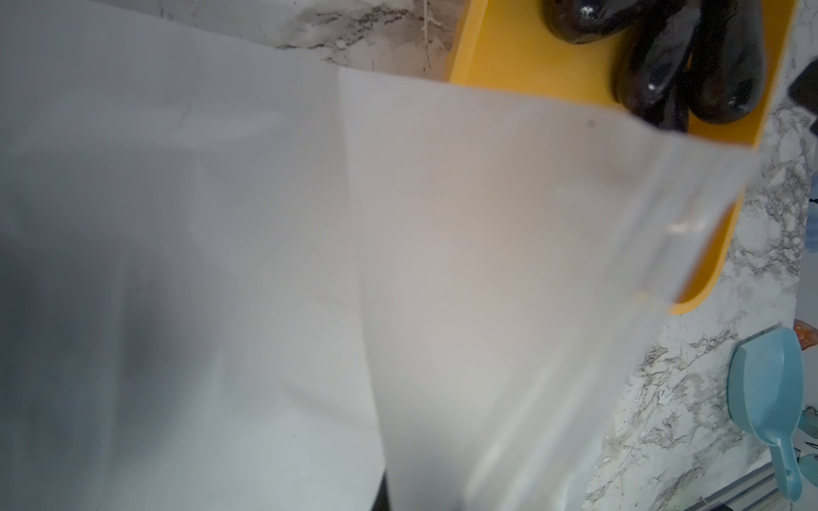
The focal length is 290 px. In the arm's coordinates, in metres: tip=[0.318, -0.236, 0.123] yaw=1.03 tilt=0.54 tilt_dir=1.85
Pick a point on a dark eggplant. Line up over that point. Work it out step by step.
Dark eggplant: at (728, 71)
Going straight down, the gripper lands at: (352, 326)
Gap right in the picture ≈ 0.245 m
Gap up in the picture ≈ 0.163 m
Picture right, in the arm's axes = (cos(yaw), sin(yaw)) = (cos(1.03), sin(1.03)) = (0.515, 0.857)
Picture up, in the arm's axes = (-sin(yaw), cos(yaw)) = (-0.857, 0.515)
Move = gap right × picture right + gap up × picture up = 0.245 × (0.515, 0.857) + 0.163 × (-0.857, 0.515) = (-0.014, 0.294) m
Target = tip + move = (0.318, -0.236) + (-0.014, 0.294) = (0.304, 0.058) m
Length of the move = √((-0.014)² + 0.294²) = 0.294 m
Already lined up (within 0.02 m)? 0.294 ≥ 0.02, so no
